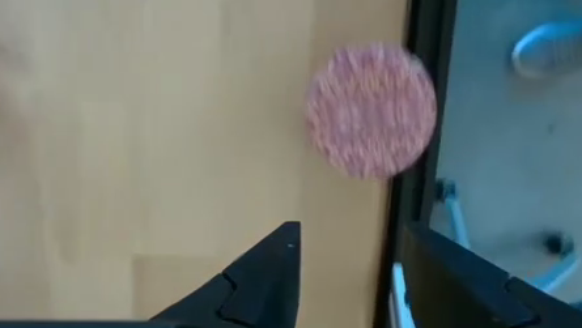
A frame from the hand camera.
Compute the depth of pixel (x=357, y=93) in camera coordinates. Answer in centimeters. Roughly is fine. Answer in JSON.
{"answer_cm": 19}
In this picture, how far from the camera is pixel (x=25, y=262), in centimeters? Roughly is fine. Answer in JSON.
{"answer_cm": 24}
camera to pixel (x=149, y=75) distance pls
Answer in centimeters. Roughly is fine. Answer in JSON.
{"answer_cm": 22}
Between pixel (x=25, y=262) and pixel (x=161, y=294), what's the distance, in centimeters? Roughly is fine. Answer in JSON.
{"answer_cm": 8}
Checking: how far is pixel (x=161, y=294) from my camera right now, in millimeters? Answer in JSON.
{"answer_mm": 247}
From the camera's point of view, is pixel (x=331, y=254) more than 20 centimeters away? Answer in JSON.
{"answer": true}
